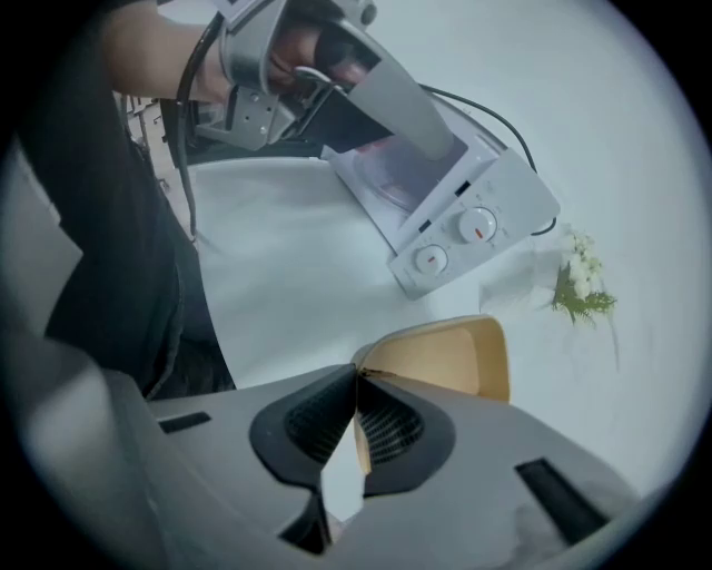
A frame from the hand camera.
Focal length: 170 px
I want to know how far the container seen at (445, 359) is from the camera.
I'd say 6.1 inches.
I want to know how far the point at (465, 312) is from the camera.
I'd say 14.0 inches.
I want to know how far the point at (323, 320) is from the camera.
I'd say 9.1 inches.
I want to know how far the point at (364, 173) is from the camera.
I'd say 13.5 inches.
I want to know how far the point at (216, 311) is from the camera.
I'd say 7.2 inches.
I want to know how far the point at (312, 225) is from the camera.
I'd say 11.2 inches.
